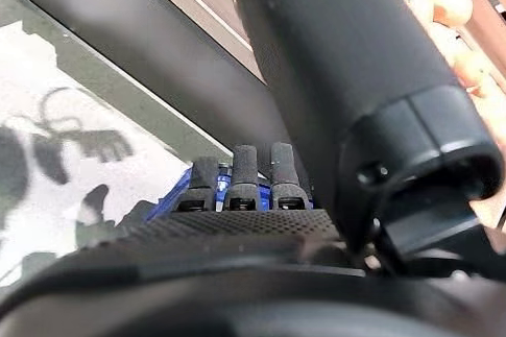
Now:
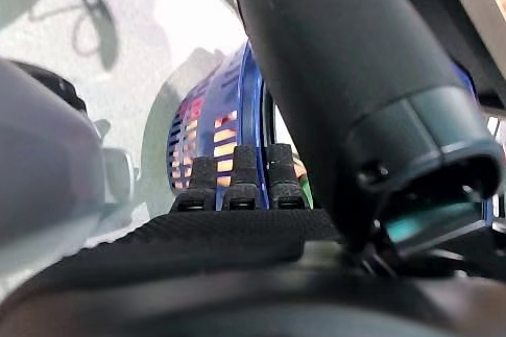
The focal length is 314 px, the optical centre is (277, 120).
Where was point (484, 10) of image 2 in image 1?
hidden
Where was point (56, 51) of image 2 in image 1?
out of view
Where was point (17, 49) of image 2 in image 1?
out of view
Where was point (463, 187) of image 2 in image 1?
on the gripper
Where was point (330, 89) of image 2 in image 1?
on the gripper
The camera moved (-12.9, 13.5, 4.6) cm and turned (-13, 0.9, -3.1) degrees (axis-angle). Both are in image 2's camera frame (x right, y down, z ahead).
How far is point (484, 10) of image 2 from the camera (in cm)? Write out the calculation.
In image 1: hidden, so can't triangulate
Estimated depth ≈ 42.5 cm
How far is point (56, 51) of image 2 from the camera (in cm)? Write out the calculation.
In image 1: out of view, so can't triangulate
Estimated depth ≈ 40.2 cm
